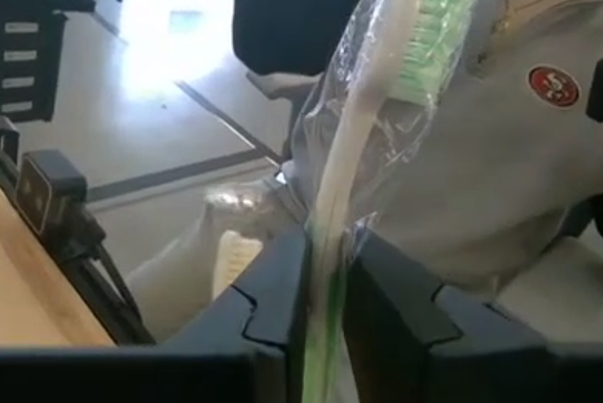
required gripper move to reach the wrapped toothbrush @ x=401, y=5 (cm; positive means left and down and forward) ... (-1.2, -4.9, -0.3)
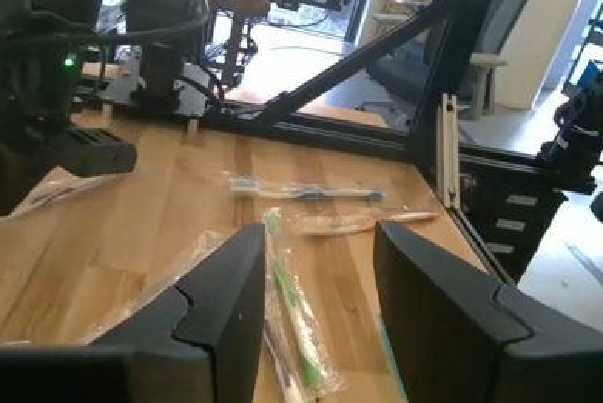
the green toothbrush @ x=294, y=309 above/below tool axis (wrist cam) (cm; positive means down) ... 18.5
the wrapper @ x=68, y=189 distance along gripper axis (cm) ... 31.9
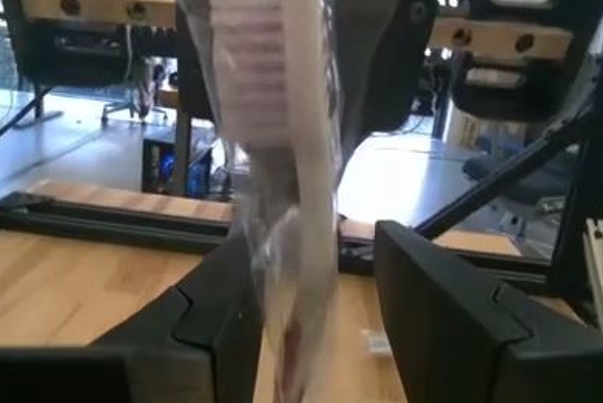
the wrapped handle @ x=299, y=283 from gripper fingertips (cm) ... 2.8
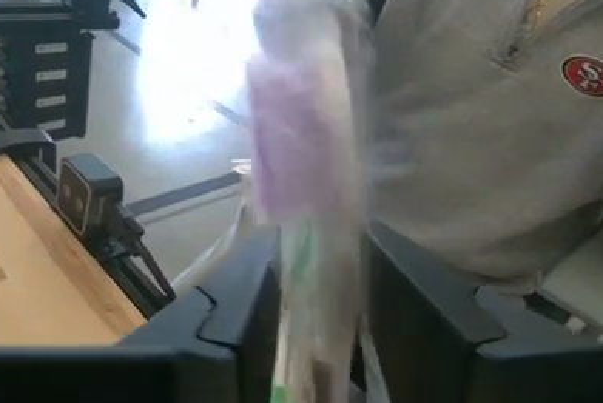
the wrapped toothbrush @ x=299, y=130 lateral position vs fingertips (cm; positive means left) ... 0.6
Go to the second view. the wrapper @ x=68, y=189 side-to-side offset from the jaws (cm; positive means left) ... 20.4
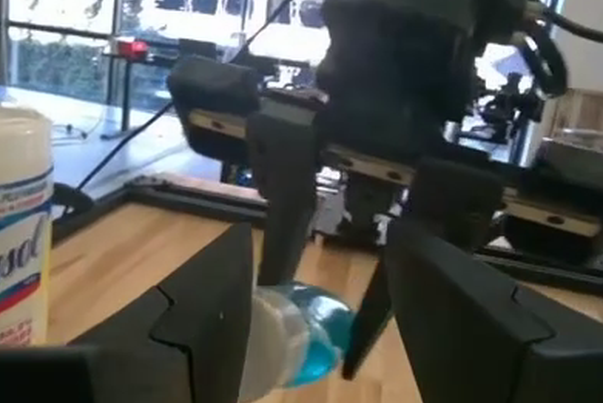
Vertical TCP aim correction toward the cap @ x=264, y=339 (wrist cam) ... down
